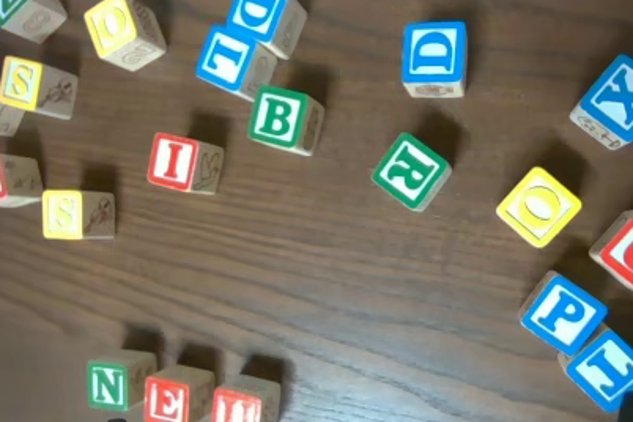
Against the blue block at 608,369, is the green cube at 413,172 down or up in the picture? up
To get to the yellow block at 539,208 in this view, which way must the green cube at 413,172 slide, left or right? right
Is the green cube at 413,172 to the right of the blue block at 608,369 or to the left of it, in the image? left
